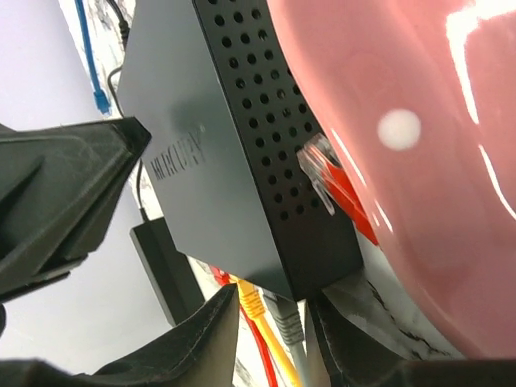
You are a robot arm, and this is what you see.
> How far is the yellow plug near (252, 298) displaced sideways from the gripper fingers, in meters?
0.010 to the left
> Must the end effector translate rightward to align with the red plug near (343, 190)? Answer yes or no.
yes
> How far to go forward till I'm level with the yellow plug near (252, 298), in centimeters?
2.0
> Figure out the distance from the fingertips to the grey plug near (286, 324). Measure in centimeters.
1.4
